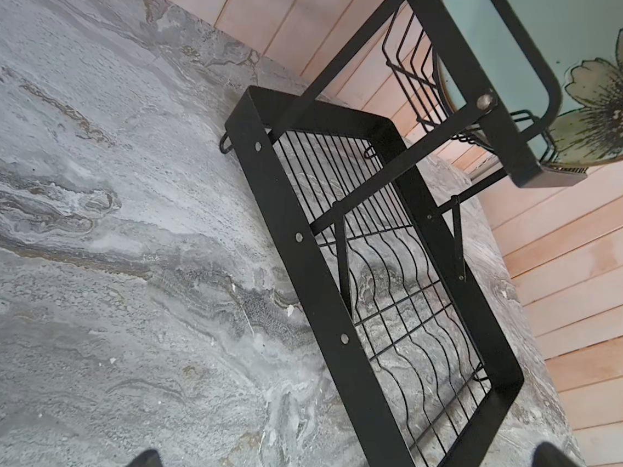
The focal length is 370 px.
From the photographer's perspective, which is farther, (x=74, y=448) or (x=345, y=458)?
(x=345, y=458)

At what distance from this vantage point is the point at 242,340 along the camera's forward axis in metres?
0.327

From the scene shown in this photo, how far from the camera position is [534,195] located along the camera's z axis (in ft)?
2.763

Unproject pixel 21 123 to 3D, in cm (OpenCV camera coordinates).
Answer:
(-21.6, -7.7, 30.6)

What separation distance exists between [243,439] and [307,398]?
7.1 centimetres

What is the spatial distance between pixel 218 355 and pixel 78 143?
0.647 ft

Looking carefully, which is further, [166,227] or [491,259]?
[491,259]

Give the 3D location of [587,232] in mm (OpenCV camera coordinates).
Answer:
(598, -2, 743)

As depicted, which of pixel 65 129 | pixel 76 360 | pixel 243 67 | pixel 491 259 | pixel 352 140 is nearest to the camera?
pixel 76 360

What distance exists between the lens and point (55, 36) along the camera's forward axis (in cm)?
36.0

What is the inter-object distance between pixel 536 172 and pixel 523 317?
645 millimetres

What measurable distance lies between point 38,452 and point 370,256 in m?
0.377

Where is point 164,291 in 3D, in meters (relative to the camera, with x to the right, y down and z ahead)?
(-0.116, 0.045, 0.308)

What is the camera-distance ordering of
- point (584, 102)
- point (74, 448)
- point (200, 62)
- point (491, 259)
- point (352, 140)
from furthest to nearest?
point (491, 259) → point (352, 140) → point (200, 62) → point (584, 102) → point (74, 448)

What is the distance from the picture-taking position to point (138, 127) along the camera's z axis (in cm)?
36.7

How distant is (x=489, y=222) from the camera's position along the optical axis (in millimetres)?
919

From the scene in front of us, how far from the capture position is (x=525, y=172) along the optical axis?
0.215m

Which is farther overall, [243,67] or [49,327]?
[243,67]

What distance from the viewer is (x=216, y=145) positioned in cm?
42.0

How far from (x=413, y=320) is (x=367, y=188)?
267mm

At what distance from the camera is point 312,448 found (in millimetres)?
317

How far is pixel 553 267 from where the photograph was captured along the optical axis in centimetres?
78.4

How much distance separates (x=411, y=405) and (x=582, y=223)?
0.620m
